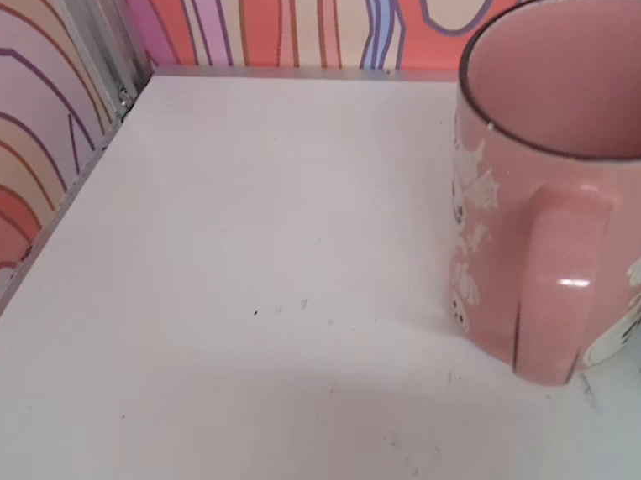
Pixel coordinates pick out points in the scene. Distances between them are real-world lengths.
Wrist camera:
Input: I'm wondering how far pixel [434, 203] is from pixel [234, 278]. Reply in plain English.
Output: Going straight from pixel [234, 278] to pixel [434, 203] covers 11.9 centimetres.
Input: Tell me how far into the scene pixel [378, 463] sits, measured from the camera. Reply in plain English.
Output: Pixel [378, 463] lies at roughly 23.0 centimetres from the camera.
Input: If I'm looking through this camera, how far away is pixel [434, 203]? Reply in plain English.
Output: Pixel [434, 203] has a depth from the camera of 32.3 centimetres.
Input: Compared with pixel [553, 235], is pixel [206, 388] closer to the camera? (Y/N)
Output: N
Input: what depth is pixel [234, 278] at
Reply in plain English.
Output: Measured from the camera, pixel [234, 278] is 30.9 centimetres away.
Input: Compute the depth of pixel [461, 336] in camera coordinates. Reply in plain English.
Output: The range from the camera to pixel [461, 336] is 26.4 centimetres.
